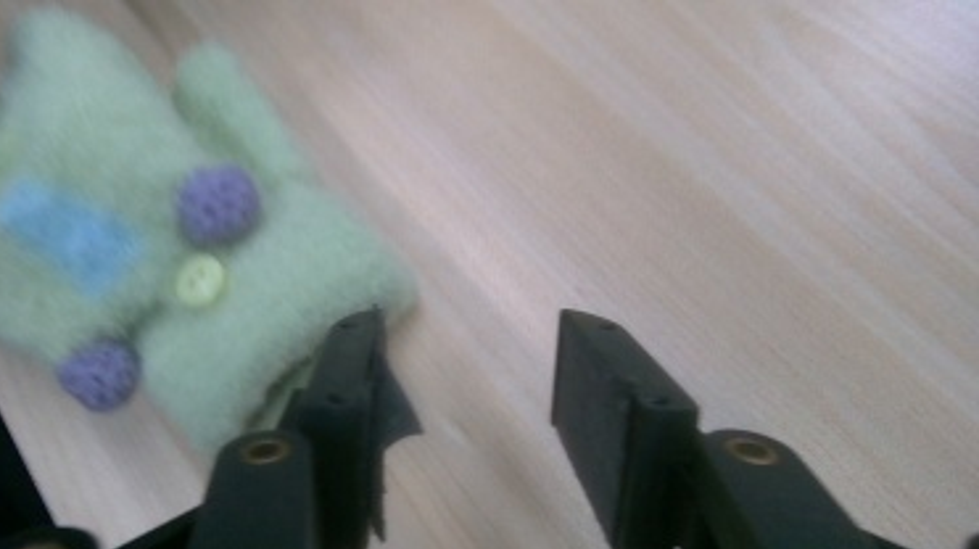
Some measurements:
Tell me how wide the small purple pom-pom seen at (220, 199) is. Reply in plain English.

Side to side, the width of the small purple pom-pom seen at (220, 199) is about 1.5 centimetres.

